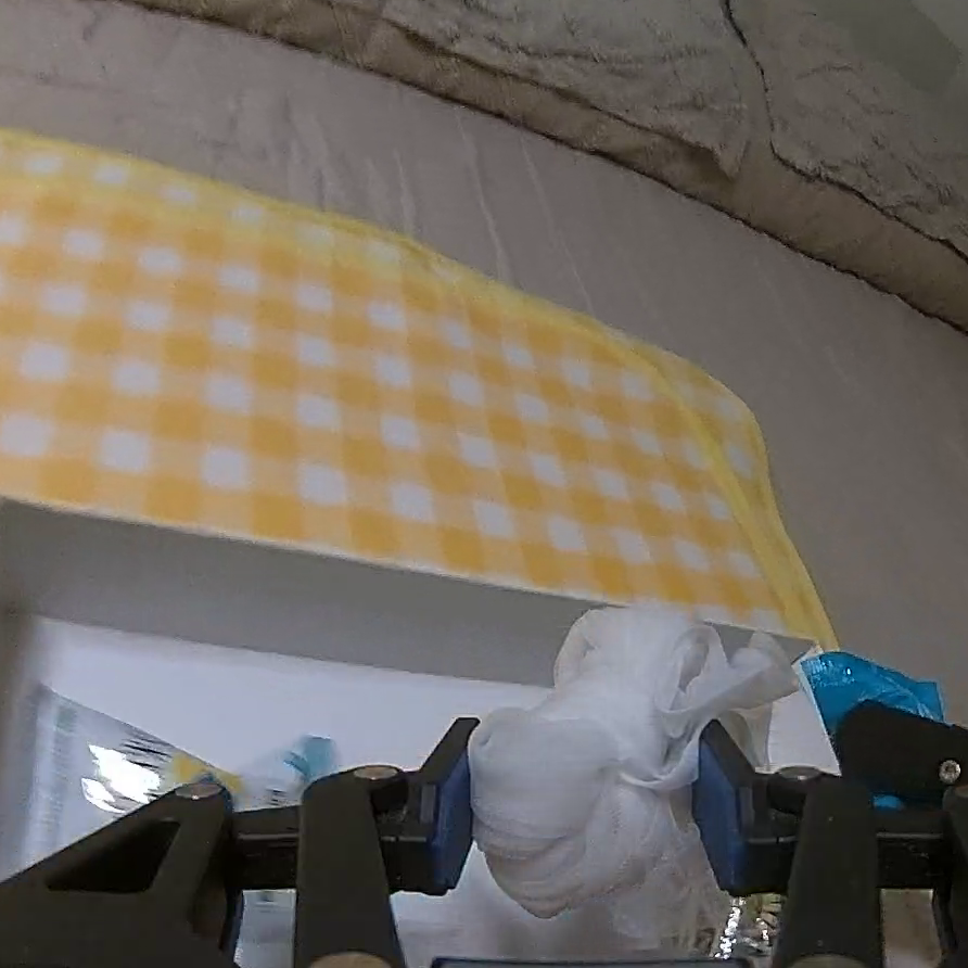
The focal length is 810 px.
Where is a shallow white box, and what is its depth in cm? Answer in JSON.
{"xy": [231, 647], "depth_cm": 23.1}
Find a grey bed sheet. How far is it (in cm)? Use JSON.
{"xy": [967, 553], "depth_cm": 62.6}
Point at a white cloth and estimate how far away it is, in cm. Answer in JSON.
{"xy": [581, 779], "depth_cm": 13.0}
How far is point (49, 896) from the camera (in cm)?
6.2
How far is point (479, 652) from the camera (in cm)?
27.1
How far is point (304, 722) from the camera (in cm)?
23.3
